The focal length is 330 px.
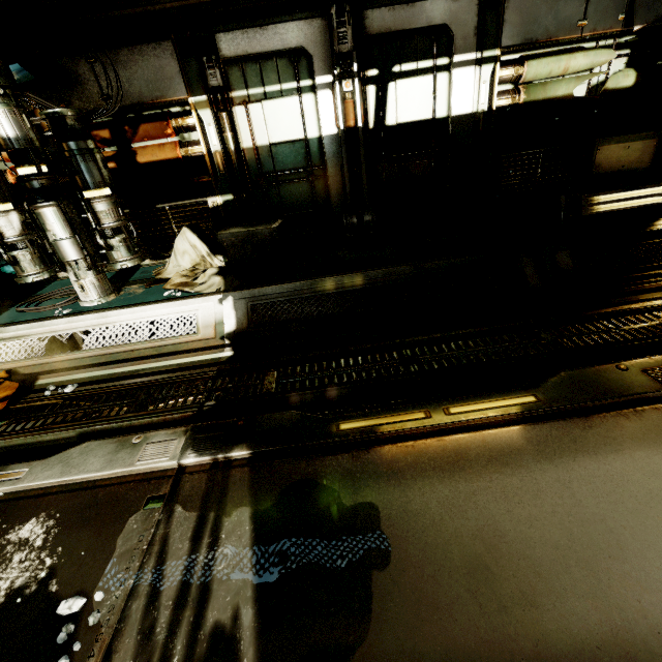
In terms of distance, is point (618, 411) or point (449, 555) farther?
point (618, 411)

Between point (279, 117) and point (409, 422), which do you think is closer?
point (409, 422)

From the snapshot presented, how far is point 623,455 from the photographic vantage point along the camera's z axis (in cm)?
188

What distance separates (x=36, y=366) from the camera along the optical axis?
11.8 feet

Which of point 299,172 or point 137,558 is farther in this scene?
point 299,172

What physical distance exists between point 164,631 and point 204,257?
4007 millimetres

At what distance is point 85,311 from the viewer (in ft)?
12.5

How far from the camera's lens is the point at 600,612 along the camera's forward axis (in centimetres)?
131

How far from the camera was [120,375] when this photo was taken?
3.34 metres

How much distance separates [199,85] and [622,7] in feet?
17.8

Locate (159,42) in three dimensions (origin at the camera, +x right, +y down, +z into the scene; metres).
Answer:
(-2.08, -3.50, 4.02)

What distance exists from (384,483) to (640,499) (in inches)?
50.2

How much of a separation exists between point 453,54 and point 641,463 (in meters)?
4.94

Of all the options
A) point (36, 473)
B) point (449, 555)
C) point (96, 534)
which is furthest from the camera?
point (36, 473)

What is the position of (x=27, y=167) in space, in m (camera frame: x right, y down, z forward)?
(-3.03, -1.64, 3.30)

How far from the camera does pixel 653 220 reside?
390 centimetres

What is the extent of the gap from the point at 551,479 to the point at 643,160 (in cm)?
458

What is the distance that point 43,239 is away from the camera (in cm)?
356

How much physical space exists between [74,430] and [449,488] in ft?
9.32

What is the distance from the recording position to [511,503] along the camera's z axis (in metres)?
1.73

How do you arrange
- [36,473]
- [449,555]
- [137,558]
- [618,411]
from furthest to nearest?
[36,473] > [618,411] > [137,558] > [449,555]

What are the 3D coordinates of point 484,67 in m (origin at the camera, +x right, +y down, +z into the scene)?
(2.02, -3.46, 4.35)

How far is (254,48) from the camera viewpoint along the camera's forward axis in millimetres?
4102
